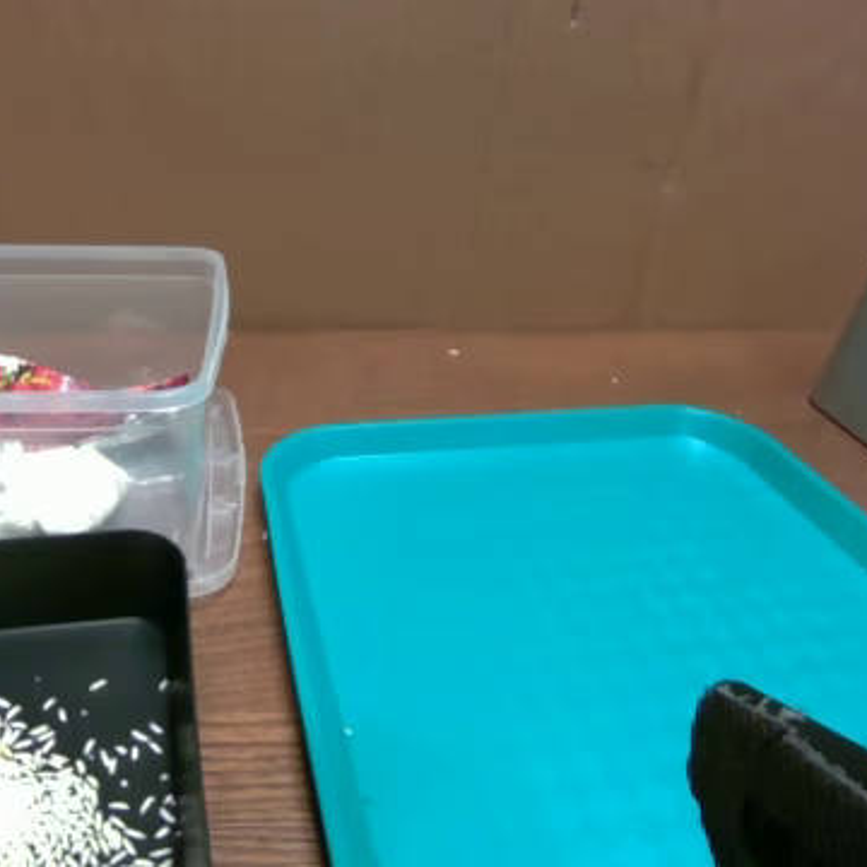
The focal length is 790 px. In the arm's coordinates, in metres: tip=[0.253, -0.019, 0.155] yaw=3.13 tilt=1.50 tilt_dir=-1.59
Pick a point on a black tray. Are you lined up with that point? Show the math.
Black tray: pixel (39, 615)
Spot straight below the gripper: below the picture
Gap right in the picture: about -0.110 m
Gap up in the picture: about 0.178 m
Picture right, in the arm's axes = (cos(yaw), sin(yaw)) = (cos(3.13), sin(3.13)) = (-1.000, 0.012)
Picture up, in the arm's axes = (-sin(yaw), cos(yaw)) = (-0.012, -1.000)
Move = gap right * picture right + gap up * picture up = -0.110 * (-1.000, 0.012) + 0.178 * (-0.012, -1.000) = (0.108, -0.179) m
Target = tip + move = (0.253, -0.019) + (0.108, -0.179) = (0.361, -0.198) m
Length of the move = sqrt(0.108^2 + (-0.179)^2) = 0.209 m
Lined up (within 0.02 m)? 0.209 >= 0.02, so no
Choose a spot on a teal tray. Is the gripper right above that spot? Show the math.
Teal tray: pixel (552, 564)
Spot straight below the gripper: below the picture
Gap right in the picture: about 0.118 m
Gap up in the picture: about 0.230 m
Picture right, in the arm's axes = (cos(yaw), sin(yaw)) = (cos(3.13), sin(3.13)) = (-1.000, 0.012)
Picture up, in the arm's axes = (-sin(yaw), cos(yaw)) = (-0.012, -1.000)
Move = gap right * picture right + gap up * picture up = 0.118 * (-1.000, 0.012) + 0.230 * (-0.012, -1.000) = (-0.121, -0.229) m
Target = tip + move = (0.253, -0.019) + (-0.121, -0.229) = (0.132, -0.248) m
Length of the move = sqrt((-0.121)^2 + (-0.229)^2) = 0.259 m
Lined up (within 0.02 m)? 0.259 >= 0.02, so no
